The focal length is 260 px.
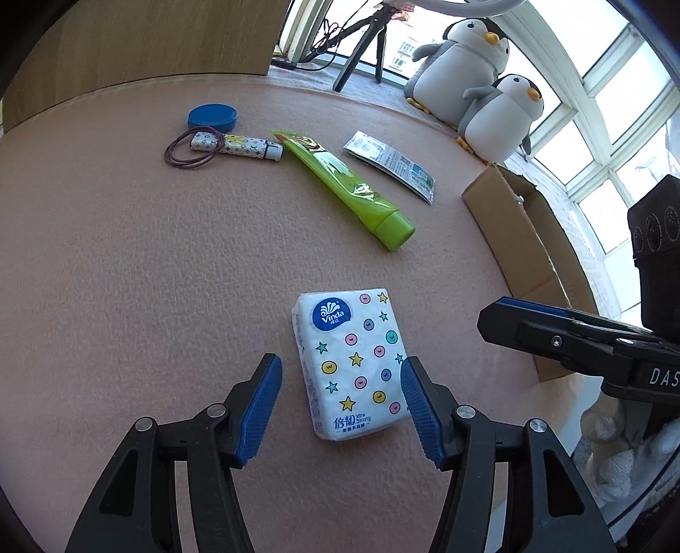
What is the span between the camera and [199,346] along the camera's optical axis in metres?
0.12

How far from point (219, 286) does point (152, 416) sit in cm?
8.4

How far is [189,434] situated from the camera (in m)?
0.06

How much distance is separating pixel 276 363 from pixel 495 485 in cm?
21.0

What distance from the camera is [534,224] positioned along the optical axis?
33.5cm

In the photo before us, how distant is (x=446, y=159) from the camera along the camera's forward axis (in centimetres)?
34.0

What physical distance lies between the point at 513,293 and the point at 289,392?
25.4cm

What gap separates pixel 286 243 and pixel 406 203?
13.3 centimetres

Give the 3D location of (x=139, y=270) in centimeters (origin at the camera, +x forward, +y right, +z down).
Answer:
(12.4, -12.3, -1.2)

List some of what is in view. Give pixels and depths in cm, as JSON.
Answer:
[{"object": "tissue pack", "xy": [352, 365], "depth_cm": 12.3}]

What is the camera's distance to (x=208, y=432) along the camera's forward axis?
2.56 inches

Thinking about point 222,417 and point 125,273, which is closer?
point 222,417

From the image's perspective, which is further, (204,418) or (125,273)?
(125,273)

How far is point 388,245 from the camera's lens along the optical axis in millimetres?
192

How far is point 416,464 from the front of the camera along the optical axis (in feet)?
0.45

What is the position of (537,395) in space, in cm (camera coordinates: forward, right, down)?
(20.6, 21.1, 11.3)

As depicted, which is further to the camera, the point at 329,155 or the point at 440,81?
the point at 440,81

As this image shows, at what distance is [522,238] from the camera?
0.741 feet
